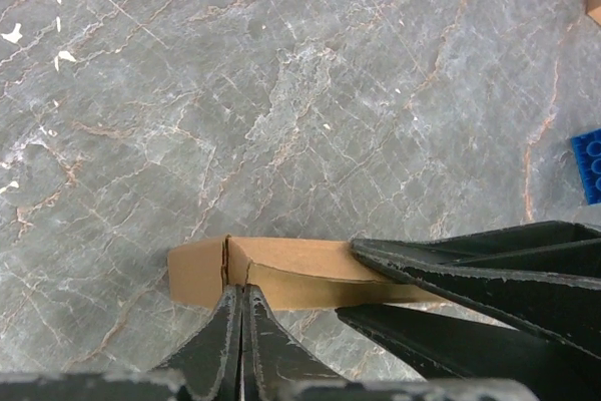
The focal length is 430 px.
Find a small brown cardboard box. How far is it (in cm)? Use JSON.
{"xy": [308, 273], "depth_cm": 14.9}
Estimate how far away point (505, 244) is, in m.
0.150
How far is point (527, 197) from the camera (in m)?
0.356
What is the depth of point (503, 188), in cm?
34.5
